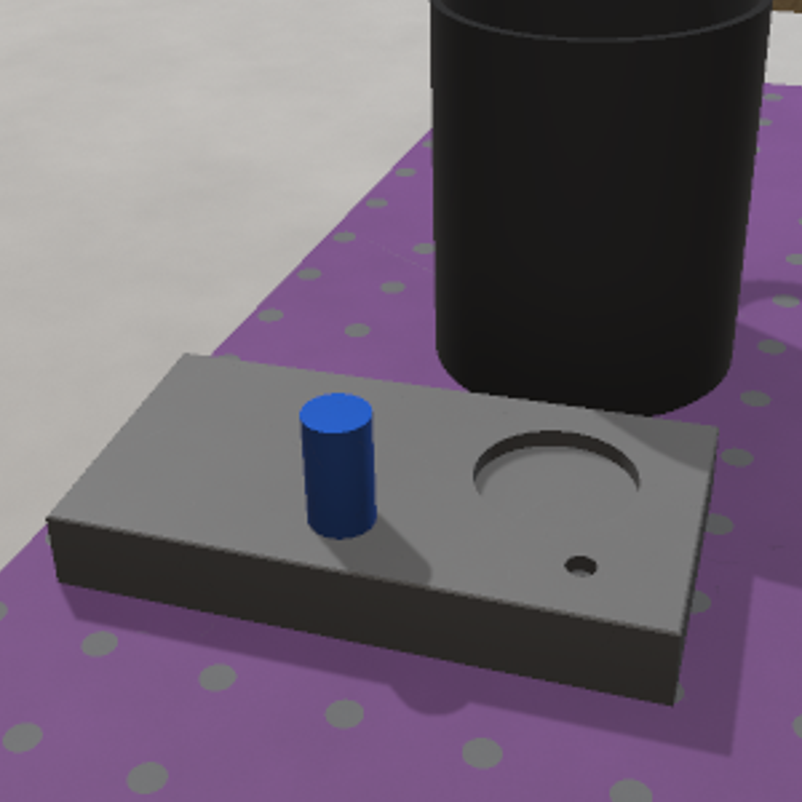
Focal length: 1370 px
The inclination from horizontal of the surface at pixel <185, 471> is 0°.
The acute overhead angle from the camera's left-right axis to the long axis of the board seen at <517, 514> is 17°.
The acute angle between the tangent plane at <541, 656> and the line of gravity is 0°.
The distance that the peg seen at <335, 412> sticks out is 2.7cm.
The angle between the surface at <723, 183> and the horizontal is 90°.
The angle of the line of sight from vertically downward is 57°.
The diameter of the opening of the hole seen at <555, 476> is 3.7cm.
